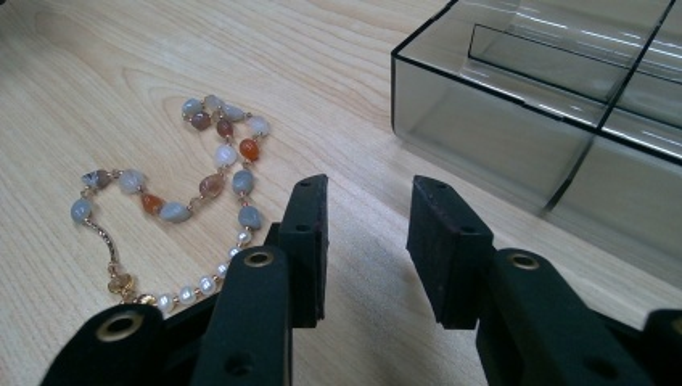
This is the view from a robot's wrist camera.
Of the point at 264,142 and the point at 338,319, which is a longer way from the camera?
the point at 264,142
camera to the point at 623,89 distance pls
around 14.2 centimetres
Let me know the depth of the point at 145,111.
around 17.6 centimetres
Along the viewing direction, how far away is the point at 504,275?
around 6.4 centimetres
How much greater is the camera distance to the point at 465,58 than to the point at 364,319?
around 6.4 centimetres
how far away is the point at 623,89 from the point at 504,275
around 13.0 centimetres
